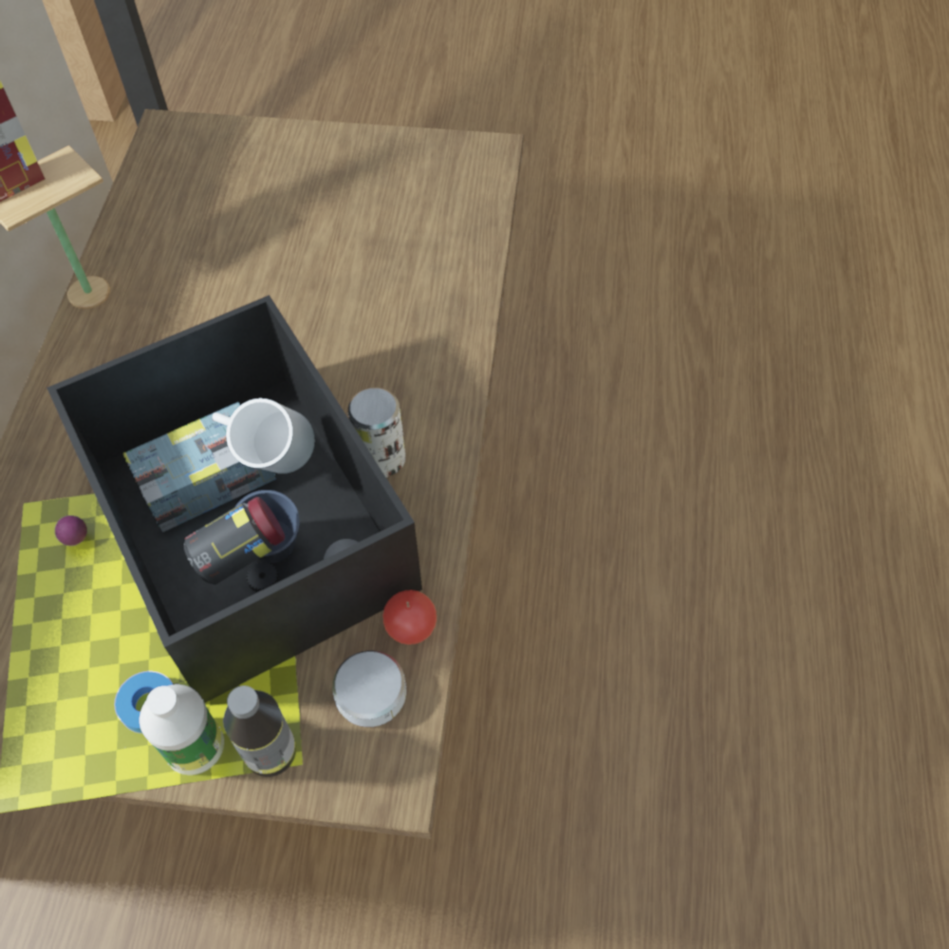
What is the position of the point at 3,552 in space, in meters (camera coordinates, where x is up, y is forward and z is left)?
(-0.102, 1.363, 0.613)

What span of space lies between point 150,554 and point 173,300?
0.445 m

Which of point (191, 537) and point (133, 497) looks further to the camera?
point (133, 497)

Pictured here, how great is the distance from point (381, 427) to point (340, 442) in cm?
6.0

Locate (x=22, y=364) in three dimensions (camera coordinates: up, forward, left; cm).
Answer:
(18.2, 173.8, 75.0)

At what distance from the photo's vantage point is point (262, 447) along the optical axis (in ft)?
4.415

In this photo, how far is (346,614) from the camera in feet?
4.155

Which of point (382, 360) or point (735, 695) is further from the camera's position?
point (735, 695)

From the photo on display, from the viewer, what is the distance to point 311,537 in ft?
4.477

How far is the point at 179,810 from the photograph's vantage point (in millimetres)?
1775

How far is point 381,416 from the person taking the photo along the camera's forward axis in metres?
1.325

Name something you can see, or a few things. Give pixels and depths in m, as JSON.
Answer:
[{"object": "can", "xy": [369, 688], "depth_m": 1.220}]

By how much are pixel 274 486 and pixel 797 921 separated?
3.544 feet

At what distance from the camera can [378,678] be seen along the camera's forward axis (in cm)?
122.7

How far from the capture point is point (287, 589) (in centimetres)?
114.7

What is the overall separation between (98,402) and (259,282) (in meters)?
0.372

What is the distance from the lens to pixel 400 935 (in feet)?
5.463
